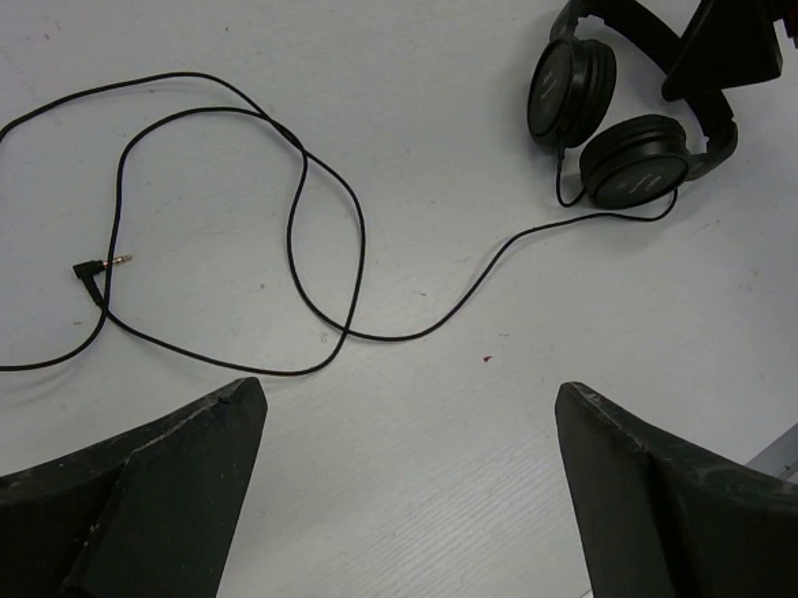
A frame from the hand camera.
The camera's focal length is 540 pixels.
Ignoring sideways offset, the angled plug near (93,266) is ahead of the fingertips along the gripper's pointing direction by 122 mm.
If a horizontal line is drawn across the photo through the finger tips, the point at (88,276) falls above it.
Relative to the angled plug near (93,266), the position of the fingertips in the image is lower.
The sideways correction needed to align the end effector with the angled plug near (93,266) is 172 mm left.
